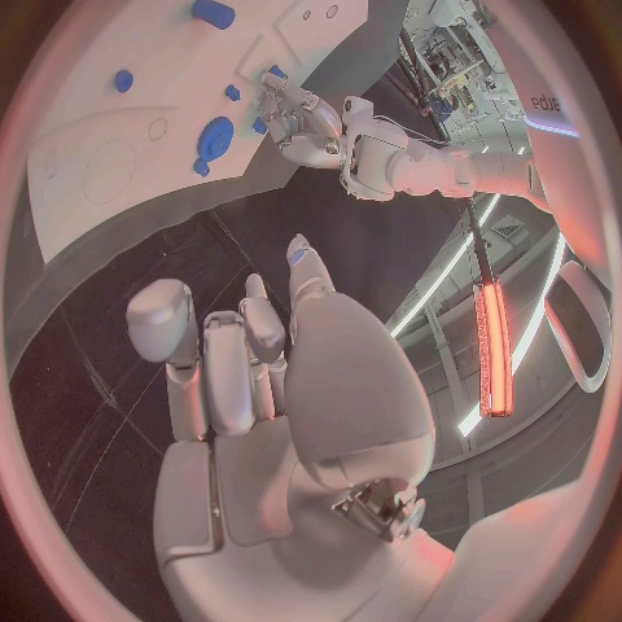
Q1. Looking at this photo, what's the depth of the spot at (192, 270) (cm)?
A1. 73.0

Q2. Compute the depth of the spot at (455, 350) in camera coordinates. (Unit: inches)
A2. 81.9

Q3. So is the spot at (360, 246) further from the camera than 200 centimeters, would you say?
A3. no

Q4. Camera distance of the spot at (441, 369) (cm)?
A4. 220.5

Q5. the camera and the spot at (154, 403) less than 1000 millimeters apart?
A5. yes

